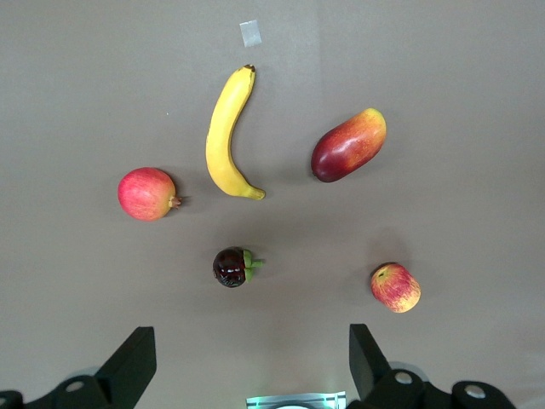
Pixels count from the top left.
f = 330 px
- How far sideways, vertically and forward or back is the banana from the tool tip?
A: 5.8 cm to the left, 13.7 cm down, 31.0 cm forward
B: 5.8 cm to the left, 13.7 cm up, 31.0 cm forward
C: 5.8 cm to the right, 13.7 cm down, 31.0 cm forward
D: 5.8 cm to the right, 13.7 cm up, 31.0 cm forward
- B
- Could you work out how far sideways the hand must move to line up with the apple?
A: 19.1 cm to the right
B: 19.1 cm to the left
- A
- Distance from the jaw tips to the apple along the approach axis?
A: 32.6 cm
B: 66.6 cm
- A
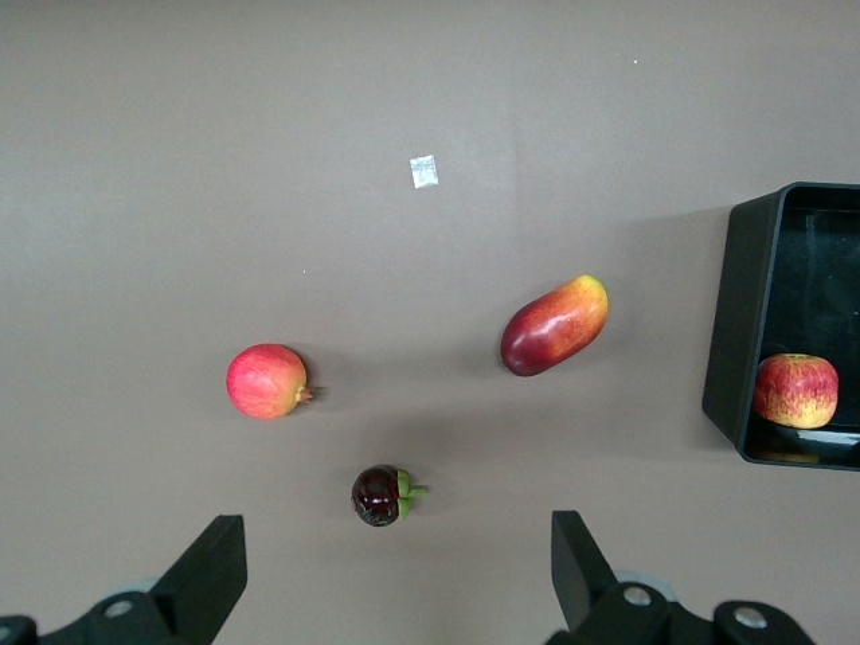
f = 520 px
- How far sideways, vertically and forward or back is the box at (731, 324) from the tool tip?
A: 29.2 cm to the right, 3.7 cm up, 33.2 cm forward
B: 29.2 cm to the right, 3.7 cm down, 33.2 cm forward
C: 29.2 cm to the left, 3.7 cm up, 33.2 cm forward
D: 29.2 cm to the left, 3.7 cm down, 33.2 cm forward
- A
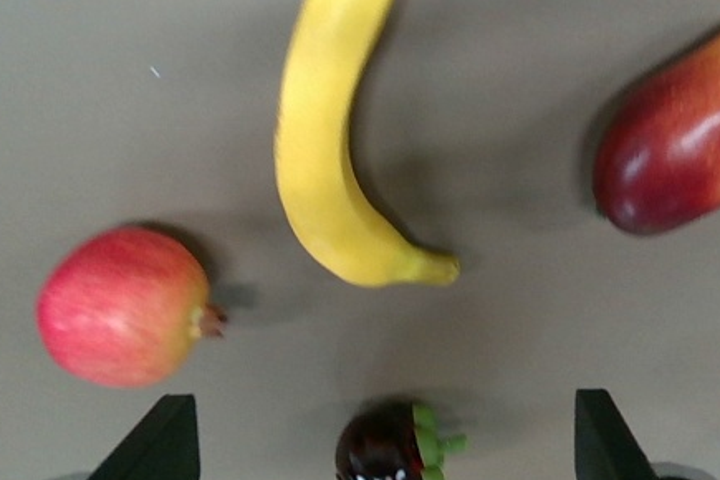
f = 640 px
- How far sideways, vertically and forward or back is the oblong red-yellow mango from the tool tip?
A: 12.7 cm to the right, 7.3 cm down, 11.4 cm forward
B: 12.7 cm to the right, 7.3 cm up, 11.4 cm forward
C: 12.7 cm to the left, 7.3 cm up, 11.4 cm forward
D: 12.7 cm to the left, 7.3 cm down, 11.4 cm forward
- B
